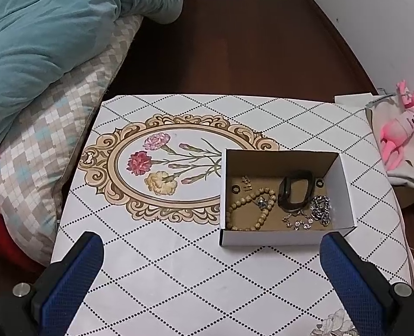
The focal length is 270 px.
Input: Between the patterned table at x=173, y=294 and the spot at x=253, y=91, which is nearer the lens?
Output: The patterned table at x=173, y=294
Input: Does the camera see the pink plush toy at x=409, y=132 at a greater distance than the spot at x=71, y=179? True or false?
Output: True
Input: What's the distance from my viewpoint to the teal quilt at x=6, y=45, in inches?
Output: 14.9 inches
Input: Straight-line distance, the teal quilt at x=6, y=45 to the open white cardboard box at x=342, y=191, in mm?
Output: 666 millimetres
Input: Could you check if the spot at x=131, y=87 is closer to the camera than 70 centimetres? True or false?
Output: False
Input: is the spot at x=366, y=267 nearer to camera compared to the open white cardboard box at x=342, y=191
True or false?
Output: True
